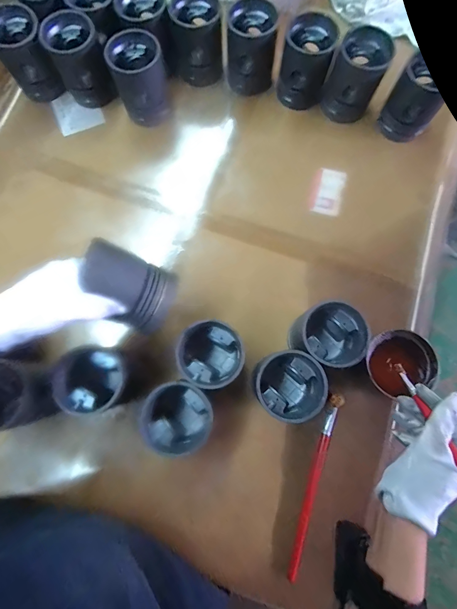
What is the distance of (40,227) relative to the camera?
1.890 feet

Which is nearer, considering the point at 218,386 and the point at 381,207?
the point at 218,386

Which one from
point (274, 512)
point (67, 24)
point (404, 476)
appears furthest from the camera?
point (67, 24)

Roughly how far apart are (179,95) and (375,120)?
0.40 m

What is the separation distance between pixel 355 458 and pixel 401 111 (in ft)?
1.99

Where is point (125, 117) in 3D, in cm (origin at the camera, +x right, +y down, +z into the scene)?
(-20.9, -37.8, 60.6)

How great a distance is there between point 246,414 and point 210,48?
66.1 centimetres

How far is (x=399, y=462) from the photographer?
12.33 inches

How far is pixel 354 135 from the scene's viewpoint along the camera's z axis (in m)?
0.59

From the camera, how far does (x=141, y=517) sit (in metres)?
0.45

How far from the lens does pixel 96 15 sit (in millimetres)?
556

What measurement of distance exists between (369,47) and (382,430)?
65.2 centimetres

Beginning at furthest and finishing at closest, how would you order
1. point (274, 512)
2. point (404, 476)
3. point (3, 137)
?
1. point (3, 137)
2. point (274, 512)
3. point (404, 476)

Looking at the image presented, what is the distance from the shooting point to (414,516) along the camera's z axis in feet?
0.94

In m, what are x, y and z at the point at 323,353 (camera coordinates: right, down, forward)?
(0.133, 0.068, 0.416)

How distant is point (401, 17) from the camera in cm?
63.7

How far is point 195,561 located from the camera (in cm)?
44.3

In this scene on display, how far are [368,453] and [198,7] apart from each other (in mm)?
826

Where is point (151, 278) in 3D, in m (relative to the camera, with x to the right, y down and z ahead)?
(-0.092, -0.032, 0.360)

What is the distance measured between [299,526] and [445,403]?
29.0 cm

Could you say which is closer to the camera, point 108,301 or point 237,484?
point 108,301

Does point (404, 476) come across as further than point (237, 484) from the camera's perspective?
No

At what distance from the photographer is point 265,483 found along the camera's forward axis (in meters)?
0.47
